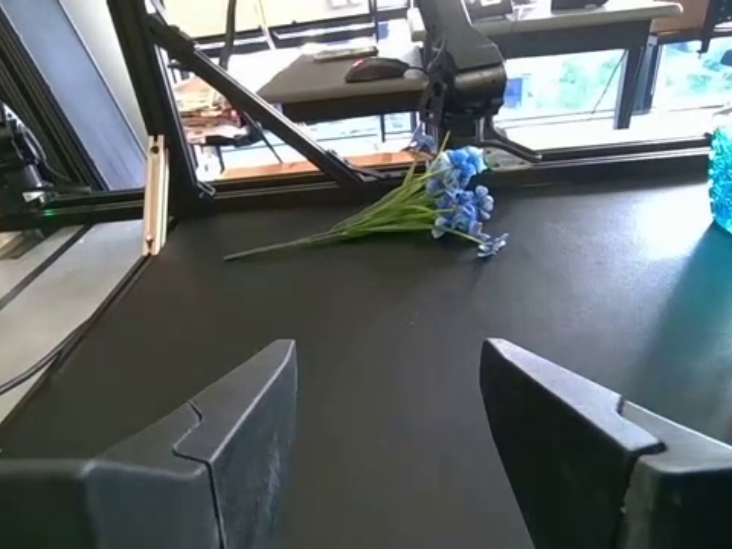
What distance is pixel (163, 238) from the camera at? 56.8cm
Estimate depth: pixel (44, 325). 196.3cm
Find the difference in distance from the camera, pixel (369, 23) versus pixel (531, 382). 282.0cm
